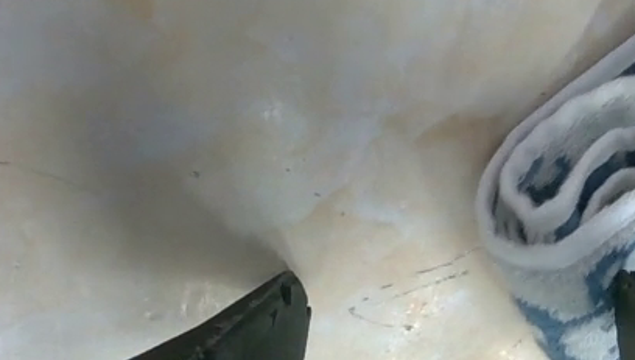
From the viewpoint of this photo, the surface at x=190, y=136 is 12.7 centimeters away.
The surface at x=554, y=98 is at a depth of 15.0 centimeters.
The surface at x=545, y=307 has a depth from the camera of 14.9 centimeters.
Seen from the camera, the surface at x=228, y=300 lies at a depth of 15.1 centimeters.
The photo places the surface at x=125, y=323 at a depth of 14.4 centimeters.
The distance of the surface at x=338, y=228 from the surface at x=228, y=300 is about 2.8 centimeters.
The camera sees the surface at x=231, y=268 at a depth of 14.7 centimeters.
